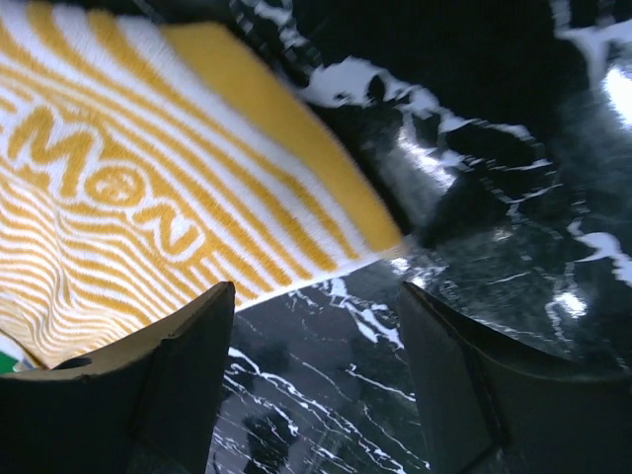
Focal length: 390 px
- To center the gripper on the striped towel seen at <165, 173>, go left or right?
A. left B. right
- A. left
- I need the approach-axis distance from the fingertips to the striped towel seen at <165, 173>.
A. 4.7 inches B. 2.3 inches
- B. 2.3 inches
